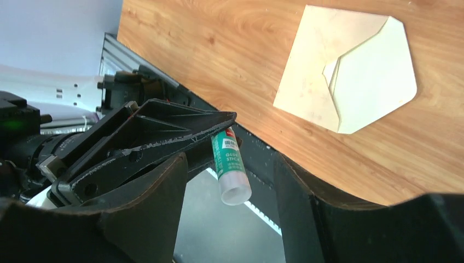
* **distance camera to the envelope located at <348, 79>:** 326 mm
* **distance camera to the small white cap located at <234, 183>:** 147 mm
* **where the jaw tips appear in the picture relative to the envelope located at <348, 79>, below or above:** below
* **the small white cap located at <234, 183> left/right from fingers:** right by 9 mm
